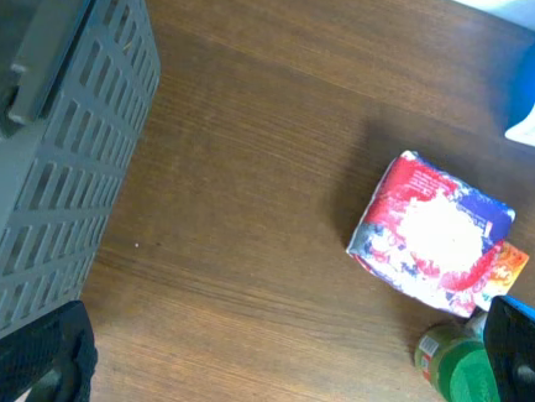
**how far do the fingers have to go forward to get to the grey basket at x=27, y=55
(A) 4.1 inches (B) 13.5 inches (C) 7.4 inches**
(A) 4.1 inches

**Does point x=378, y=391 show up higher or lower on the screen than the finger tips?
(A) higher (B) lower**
(B) lower

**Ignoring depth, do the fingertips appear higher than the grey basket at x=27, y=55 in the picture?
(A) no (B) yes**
(A) no

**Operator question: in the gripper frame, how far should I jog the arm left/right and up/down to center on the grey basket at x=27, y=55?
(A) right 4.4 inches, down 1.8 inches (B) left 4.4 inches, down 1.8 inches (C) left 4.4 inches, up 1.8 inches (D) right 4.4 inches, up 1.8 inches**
(C) left 4.4 inches, up 1.8 inches

